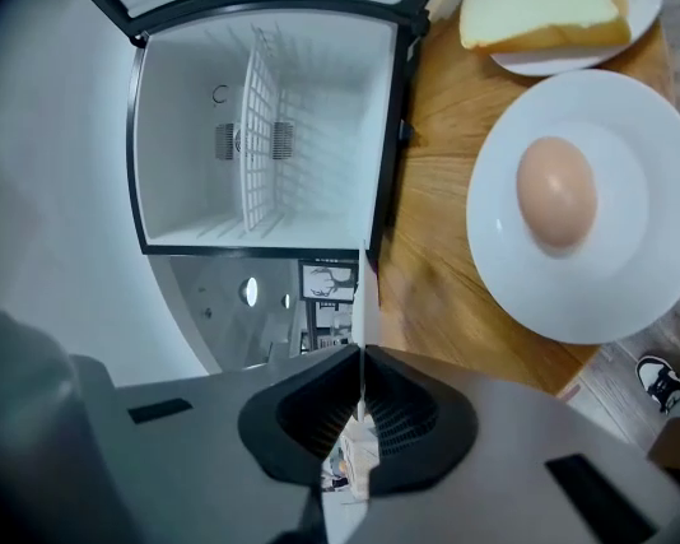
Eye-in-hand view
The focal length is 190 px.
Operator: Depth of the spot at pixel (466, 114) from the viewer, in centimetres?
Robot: Roughly 12.8 cm from the viewpoint.
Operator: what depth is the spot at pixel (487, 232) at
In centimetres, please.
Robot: 11.9 cm from the camera.
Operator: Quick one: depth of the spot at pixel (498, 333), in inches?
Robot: Looks like 4.7 in.
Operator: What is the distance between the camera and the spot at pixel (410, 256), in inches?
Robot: The camera is 10.7 in from the spot at pixel (410, 256).
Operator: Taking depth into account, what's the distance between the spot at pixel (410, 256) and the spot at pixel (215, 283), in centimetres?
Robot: Best guess: 405.5 cm.
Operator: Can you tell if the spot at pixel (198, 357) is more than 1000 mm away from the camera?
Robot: yes
